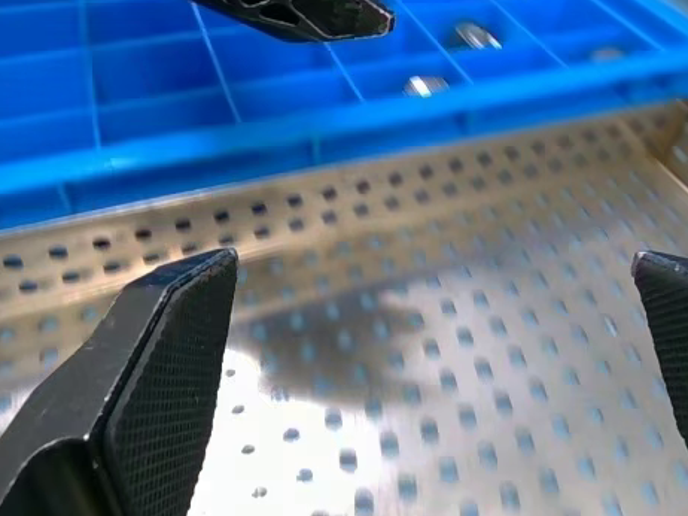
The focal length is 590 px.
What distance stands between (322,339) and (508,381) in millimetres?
72

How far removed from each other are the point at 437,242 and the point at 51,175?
0.156 m

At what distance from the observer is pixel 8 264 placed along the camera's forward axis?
0.215 m

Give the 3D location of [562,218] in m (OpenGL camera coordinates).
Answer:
(0.105, 0.019, -0.276)

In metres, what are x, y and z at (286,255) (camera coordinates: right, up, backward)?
(-0.024, 0.001, -0.254)

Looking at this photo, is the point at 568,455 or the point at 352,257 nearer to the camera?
the point at 568,455

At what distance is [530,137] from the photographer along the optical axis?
0.264 metres

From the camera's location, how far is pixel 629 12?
1.017 ft

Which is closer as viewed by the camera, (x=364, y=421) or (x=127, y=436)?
(x=127, y=436)

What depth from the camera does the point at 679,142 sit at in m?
0.289

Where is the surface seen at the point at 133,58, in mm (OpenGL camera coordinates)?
(-103, 97, -283)

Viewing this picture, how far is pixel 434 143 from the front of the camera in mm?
250

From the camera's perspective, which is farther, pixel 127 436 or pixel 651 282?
pixel 651 282

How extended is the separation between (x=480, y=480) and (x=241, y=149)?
140mm

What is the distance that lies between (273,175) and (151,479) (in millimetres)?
175

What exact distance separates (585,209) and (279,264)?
5.92 inches

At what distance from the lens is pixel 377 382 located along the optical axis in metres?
0.218

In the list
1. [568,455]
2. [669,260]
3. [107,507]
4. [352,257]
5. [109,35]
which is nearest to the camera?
[107,507]

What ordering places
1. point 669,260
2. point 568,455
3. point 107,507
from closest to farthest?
point 107,507, point 669,260, point 568,455

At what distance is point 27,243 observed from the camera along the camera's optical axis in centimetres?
21.1

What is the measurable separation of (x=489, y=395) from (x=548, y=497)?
1.51 inches

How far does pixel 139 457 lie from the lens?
0.219ft

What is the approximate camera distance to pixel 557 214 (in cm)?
27.7
